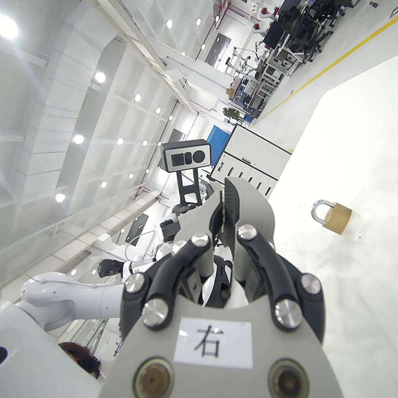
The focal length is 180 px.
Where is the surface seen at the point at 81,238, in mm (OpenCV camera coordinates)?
(-3021, 1006, 4911)

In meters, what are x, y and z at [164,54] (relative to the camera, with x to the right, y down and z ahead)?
(-0.833, -3.490, 4.174)

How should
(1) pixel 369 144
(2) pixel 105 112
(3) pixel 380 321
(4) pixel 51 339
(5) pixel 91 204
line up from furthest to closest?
(5) pixel 91 204 → (2) pixel 105 112 → (4) pixel 51 339 → (1) pixel 369 144 → (3) pixel 380 321

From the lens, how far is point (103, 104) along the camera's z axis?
3.66 m

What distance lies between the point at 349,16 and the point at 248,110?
326.2cm

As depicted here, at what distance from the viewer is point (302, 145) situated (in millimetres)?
518

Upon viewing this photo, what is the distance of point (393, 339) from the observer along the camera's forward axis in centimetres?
14.5

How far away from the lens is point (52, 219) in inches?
157.02

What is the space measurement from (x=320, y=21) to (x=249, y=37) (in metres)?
2.90

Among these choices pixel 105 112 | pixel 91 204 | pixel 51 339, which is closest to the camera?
pixel 51 339

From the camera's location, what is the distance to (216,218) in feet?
0.36

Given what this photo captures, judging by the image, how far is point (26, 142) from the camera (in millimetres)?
2768

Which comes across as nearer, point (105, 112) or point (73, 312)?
point (73, 312)

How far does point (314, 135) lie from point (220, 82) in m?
5.21

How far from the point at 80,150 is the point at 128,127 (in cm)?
148.1

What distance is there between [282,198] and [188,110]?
643.0 cm

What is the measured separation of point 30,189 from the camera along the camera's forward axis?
321.8 centimetres

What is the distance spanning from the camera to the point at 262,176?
1.96 meters

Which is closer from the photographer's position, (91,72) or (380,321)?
(380,321)

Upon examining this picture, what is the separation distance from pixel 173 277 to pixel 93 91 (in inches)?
171.65

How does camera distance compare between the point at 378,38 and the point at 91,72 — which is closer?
the point at 378,38

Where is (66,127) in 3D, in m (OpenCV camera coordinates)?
(-2.317, -1.271, 3.231)

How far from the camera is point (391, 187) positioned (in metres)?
0.21
